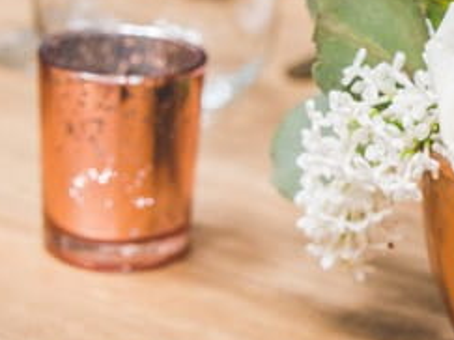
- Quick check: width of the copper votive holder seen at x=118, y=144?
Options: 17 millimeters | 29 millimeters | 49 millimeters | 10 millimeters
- 49 millimeters
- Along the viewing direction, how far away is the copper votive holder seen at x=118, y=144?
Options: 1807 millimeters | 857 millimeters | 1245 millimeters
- 857 millimeters
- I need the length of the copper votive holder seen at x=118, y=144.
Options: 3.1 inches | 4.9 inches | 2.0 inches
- 3.1 inches
